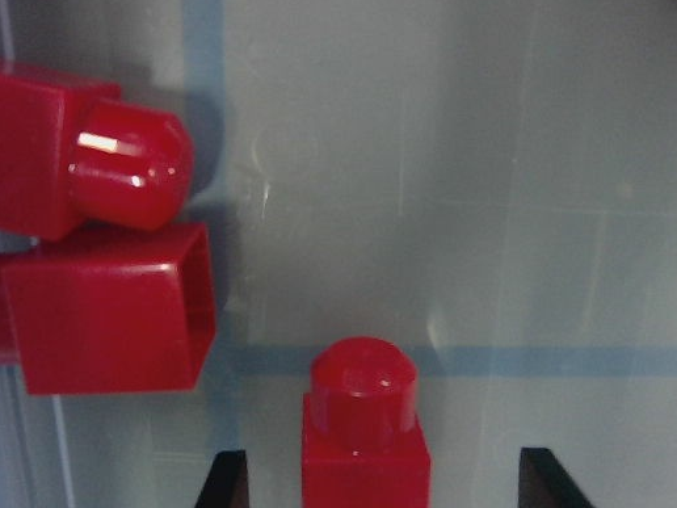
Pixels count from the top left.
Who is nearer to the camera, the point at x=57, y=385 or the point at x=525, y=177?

The point at x=57, y=385

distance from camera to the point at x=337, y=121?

15.7 centimetres

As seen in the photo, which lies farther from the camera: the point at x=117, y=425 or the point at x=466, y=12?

The point at x=117, y=425

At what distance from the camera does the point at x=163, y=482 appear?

18.7 centimetres

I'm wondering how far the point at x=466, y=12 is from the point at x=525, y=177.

4.5 centimetres

